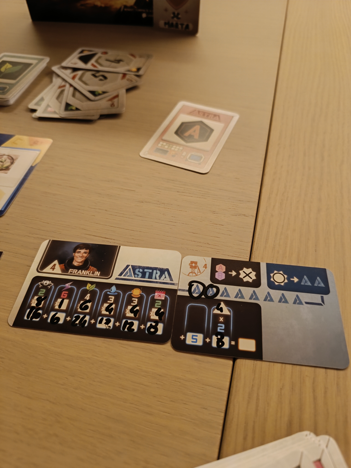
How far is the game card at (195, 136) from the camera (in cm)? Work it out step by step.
Edge pixels: (139, 155), (238, 115)
Actual size: about 9.6 cm
Apparent size = sqrt((238 - 139)^2 + (155 - 115)^2) = 107 px
Focal length: about 320 px
Distance from the camera = focal length * actual size / apparent size = 320 * 9.6 / 107 = 28.7 cm
